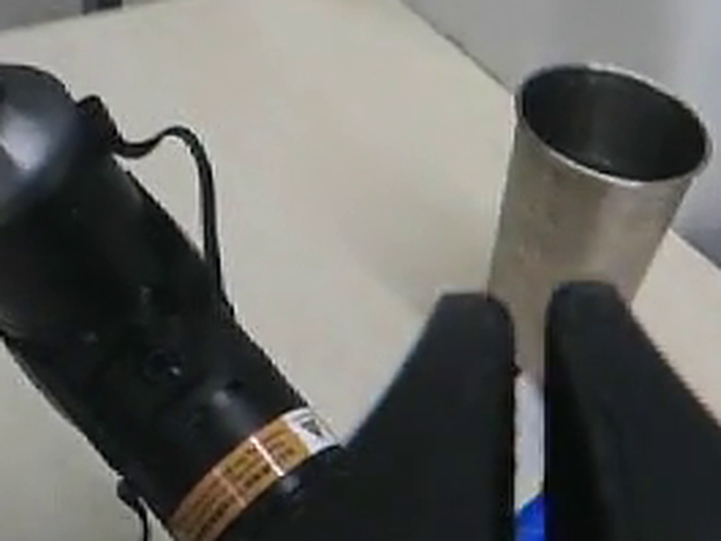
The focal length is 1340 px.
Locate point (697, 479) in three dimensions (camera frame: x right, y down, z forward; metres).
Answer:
(0.021, 0.013, 0.083)

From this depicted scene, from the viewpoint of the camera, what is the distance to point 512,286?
63.1 cm

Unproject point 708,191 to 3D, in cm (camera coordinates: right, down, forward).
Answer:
(19.8, -4.4, 75.3)

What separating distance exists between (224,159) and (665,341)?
26.4 centimetres

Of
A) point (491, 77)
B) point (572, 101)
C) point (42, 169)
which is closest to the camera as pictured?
point (42, 169)

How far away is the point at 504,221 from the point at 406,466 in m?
0.54

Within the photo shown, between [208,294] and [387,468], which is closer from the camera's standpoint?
[387,468]

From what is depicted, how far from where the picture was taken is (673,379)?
9.8cm

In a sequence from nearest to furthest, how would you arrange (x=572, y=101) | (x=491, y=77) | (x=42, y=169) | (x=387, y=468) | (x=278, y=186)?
(x=387, y=468) → (x=42, y=169) → (x=572, y=101) → (x=278, y=186) → (x=491, y=77)

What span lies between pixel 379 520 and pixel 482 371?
0.02 meters

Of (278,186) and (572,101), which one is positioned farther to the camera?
(278,186)

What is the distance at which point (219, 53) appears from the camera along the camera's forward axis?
2.757 feet

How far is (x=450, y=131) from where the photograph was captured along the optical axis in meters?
0.82

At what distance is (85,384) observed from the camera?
1.445 ft

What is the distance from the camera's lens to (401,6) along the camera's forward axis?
92.2 centimetres

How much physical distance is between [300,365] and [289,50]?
0.27 metres

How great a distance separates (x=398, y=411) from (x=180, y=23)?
0.79 m

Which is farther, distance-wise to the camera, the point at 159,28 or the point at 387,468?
the point at 159,28

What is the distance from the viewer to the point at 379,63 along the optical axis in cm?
86.4

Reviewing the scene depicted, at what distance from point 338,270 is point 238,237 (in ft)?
0.18

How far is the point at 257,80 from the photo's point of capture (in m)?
0.83

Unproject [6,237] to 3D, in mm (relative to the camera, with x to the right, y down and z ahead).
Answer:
(-101, -10, 401)

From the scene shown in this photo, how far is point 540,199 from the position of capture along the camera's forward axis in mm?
586
